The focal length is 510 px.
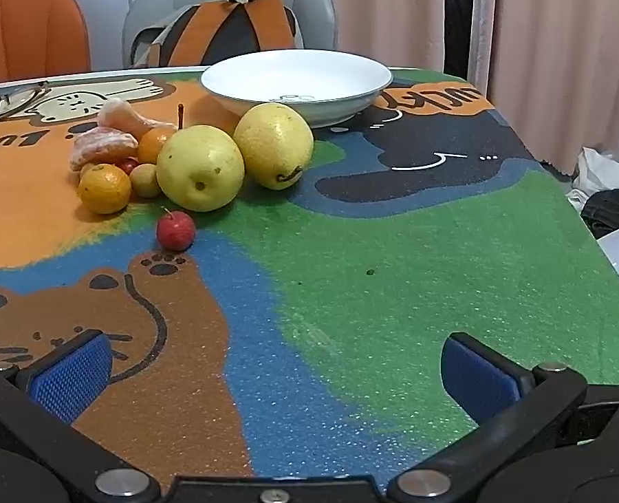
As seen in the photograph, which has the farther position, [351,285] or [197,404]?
[351,285]

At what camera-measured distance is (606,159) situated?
180.4 centimetres

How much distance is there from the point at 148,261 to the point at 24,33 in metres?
1.131

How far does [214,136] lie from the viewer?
341mm

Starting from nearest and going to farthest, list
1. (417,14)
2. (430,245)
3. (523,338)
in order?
(523,338), (430,245), (417,14)

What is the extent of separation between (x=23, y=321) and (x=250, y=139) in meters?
0.201

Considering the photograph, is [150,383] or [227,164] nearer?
[150,383]

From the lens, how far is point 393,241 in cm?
33.8

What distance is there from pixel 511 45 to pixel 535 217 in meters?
1.569

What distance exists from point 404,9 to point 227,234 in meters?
1.549

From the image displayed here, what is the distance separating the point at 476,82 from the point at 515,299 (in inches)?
65.02

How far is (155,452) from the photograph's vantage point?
0.207 metres

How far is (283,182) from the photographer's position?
0.365 metres

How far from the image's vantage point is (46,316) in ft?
0.894

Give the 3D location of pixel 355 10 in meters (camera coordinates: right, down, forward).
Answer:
(0.168, -0.816, 1.610)

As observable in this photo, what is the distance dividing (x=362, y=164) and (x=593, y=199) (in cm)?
160.8

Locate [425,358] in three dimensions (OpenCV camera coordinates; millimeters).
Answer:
(59, 55, 253)

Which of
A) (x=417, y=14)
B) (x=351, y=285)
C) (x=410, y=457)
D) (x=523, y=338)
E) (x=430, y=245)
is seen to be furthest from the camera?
(x=417, y=14)

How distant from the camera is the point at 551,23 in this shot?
1.584m

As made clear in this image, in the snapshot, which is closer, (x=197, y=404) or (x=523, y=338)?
(x=197, y=404)

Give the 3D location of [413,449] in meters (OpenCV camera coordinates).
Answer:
(0.046, 0.087, 0.210)

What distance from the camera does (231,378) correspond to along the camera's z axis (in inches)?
9.58

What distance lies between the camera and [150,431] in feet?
0.707
